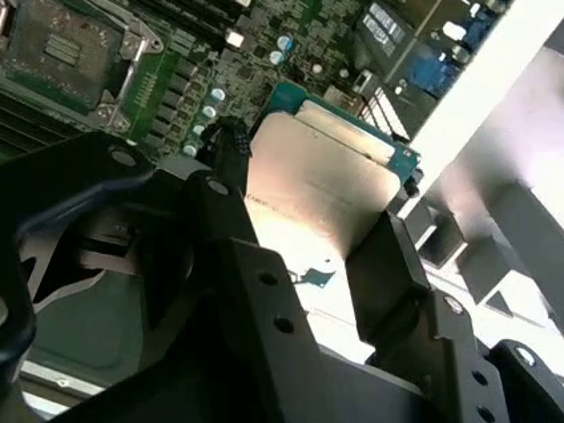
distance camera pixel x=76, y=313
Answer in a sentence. That's 276 mm.
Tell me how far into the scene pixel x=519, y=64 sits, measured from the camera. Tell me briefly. 164 mm from the camera.
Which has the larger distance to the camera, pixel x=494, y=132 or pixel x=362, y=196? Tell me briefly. Pixel x=494, y=132, by depth.
